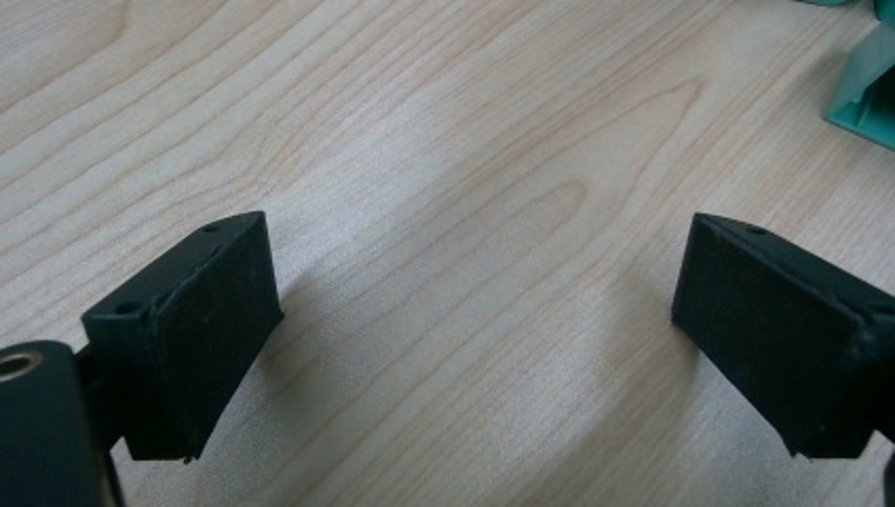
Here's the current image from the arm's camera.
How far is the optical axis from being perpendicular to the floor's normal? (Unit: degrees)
68

